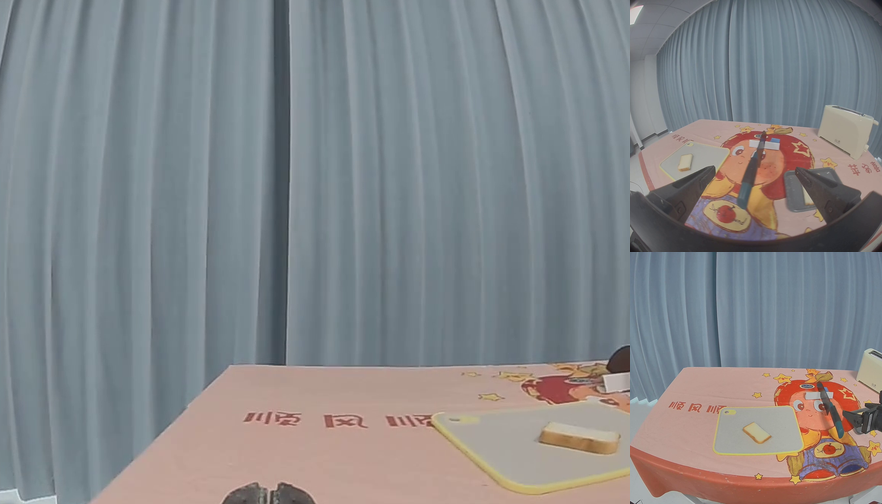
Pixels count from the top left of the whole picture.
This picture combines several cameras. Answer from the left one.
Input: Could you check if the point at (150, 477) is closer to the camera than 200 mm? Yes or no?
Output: No.
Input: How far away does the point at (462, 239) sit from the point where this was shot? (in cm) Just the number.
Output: 130
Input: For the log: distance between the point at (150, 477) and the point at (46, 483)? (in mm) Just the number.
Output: 1430
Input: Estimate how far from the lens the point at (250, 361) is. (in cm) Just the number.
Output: 119
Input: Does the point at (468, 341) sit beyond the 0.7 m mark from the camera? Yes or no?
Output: Yes.
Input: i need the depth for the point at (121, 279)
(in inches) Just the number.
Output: 50
